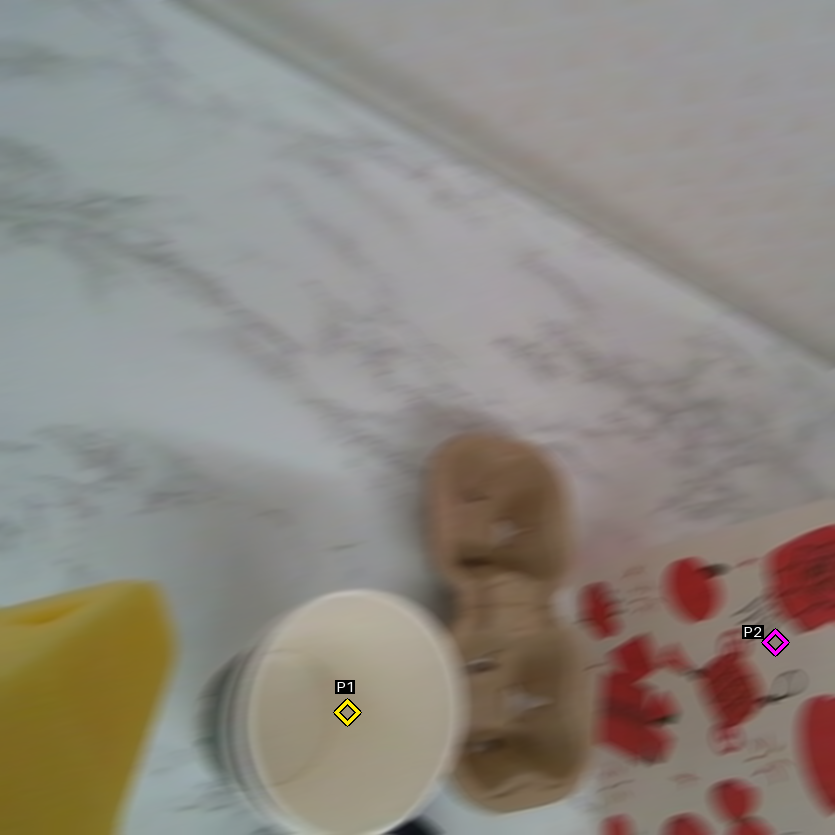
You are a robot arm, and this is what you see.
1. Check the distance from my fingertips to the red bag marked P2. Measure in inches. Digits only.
12.4
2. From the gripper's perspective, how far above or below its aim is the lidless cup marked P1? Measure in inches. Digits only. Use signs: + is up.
-8.9
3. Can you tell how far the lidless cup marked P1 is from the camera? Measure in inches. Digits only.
13.4
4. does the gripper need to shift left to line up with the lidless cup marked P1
Yes.
